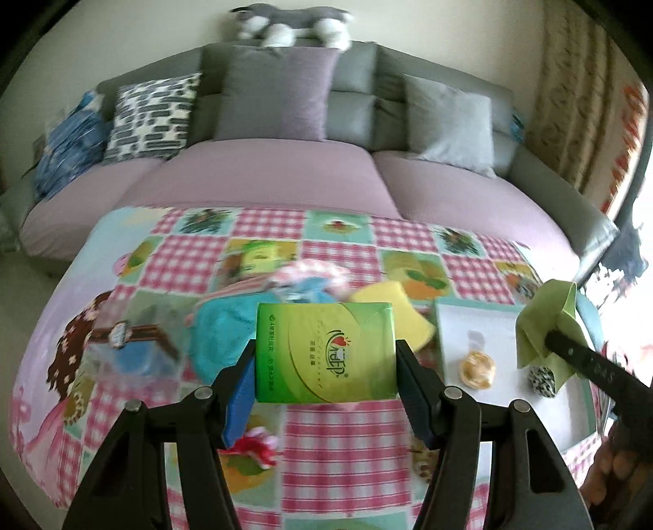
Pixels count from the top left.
Ranking the surface at 265,253 and the surface at 341,495 by distance from the camera, which comes out farther?
Answer:
The surface at 265,253.
how far is it the surface at 253,193 to the surface at 373,462
Answer:
0.532 metres.
Can you tell me which is farther away, the surface at 373,462 or the surface at 158,172?
Answer:
The surface at 158,172.
